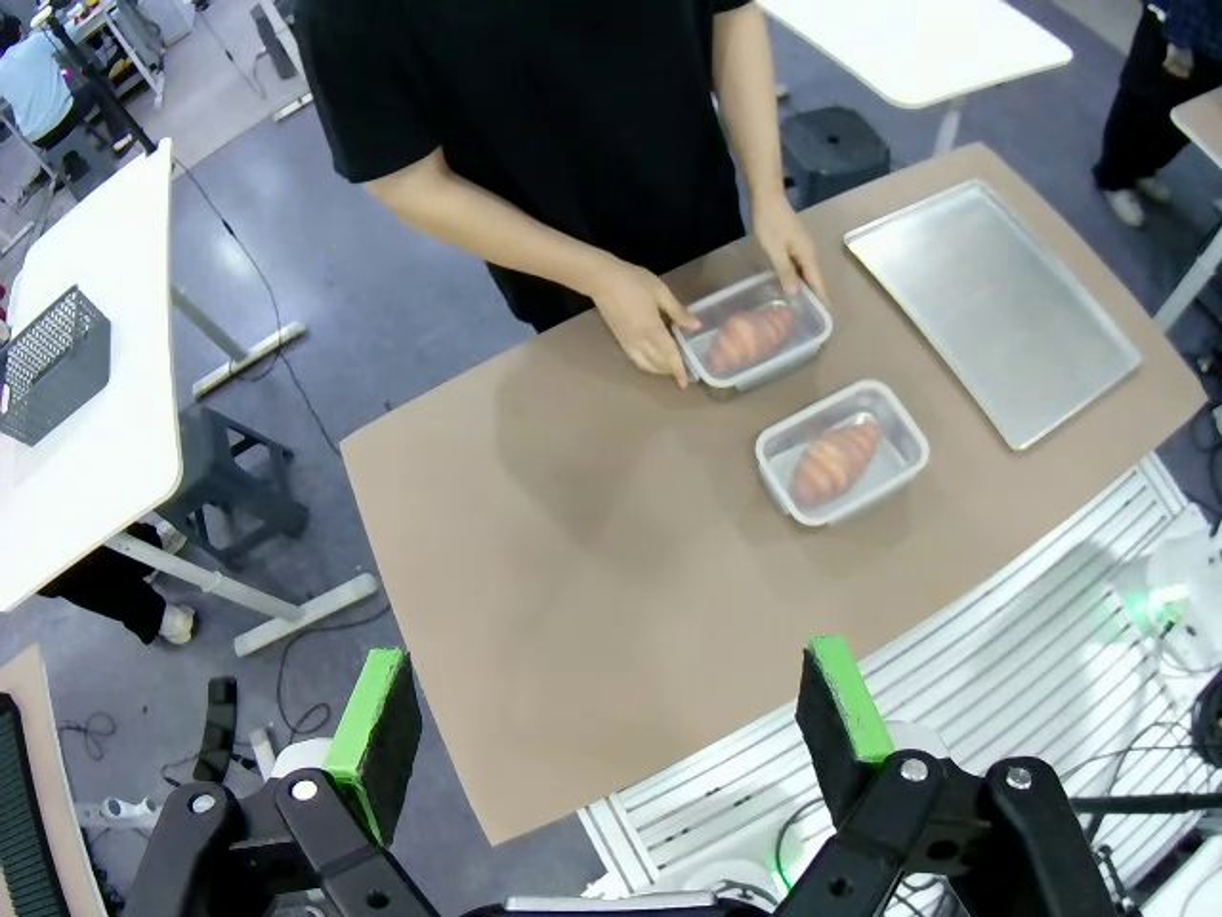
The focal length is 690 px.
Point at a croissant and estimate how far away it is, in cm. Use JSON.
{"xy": [749, 339], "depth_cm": 87.8}
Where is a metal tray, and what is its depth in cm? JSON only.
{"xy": [1028, 342], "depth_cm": 85.7}
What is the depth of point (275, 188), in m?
2.630
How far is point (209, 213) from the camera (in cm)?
266.4
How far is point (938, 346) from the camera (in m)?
0.869
